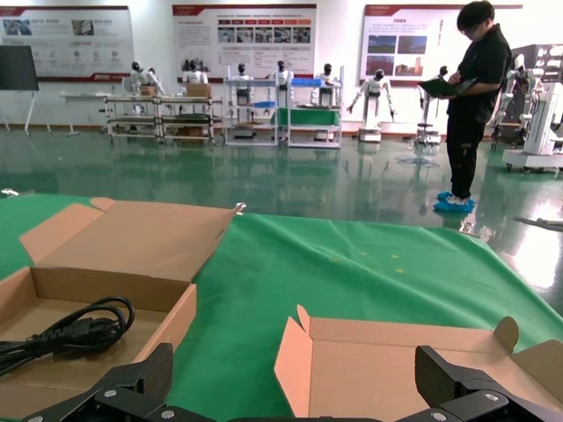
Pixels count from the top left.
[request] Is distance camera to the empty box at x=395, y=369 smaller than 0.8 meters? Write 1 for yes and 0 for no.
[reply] 1
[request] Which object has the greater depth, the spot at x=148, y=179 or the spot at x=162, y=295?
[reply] the spot at x=148, y=179
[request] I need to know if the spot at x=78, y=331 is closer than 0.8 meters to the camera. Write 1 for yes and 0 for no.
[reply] 1
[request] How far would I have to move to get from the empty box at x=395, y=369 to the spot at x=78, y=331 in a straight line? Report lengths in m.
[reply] around 0.35 meters
